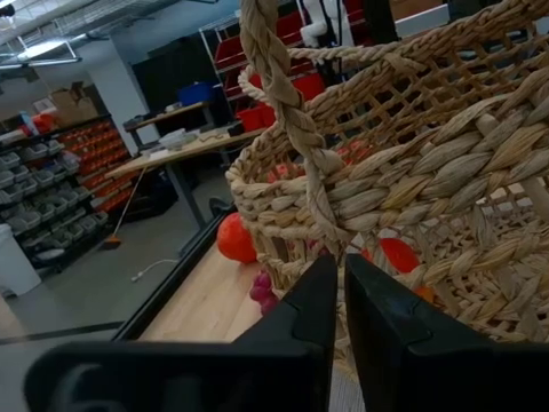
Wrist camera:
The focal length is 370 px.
[request] How far in the gripper's pointing direction does the basket seen at x=499, y=132 lie beyond the fingertips?
[reply] 0.5 inches.
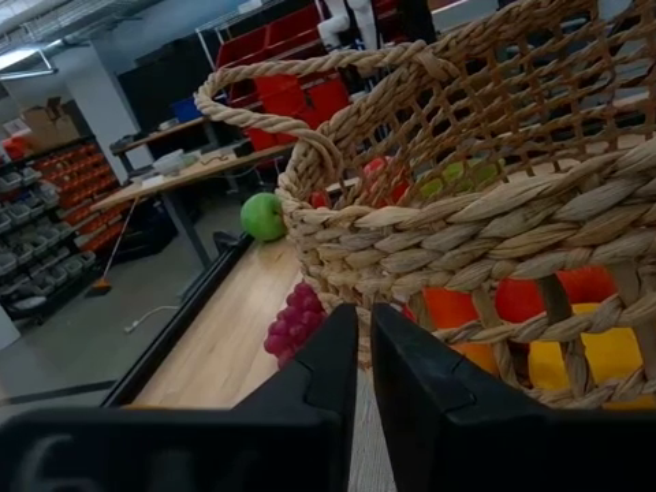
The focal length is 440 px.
[request] How far in the gripper's pointing direction does the basket seen at x=603, y=183 lie beyond the fingertips?
[reply] 0.5 inches.
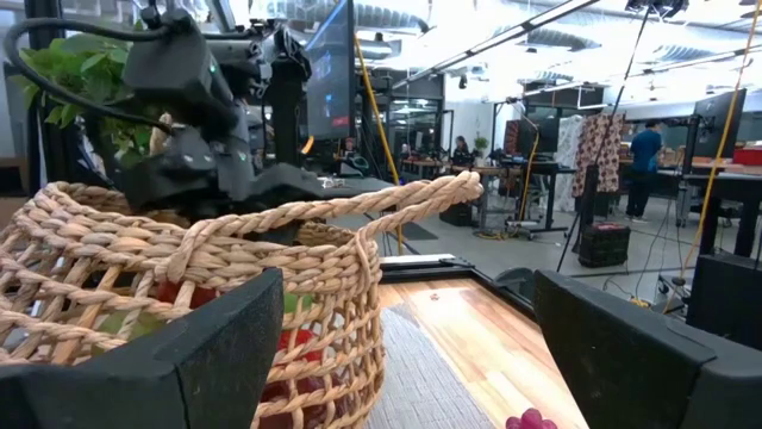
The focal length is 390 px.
[request] How far in the gripper's pointing direction does the basket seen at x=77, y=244 lie beyond the fingertips?
(A) 3.5 inches
(B) 2.0 inches
(C) 6.1 inches
[reply] (A) 3.5 inches
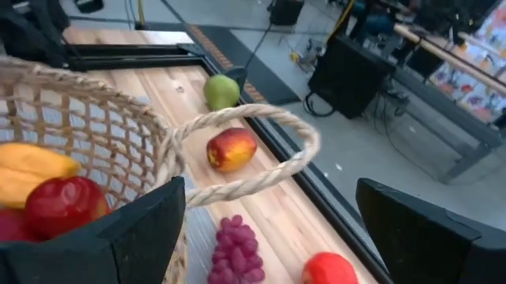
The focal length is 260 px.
[request] How far in the gripper's pointing direction does the red fruit seen at x=66, y=202 lie beyond the fingertips?
(A) 4.6 inches
(B) 9.4 inches
[reply] (A) 4.6 inches
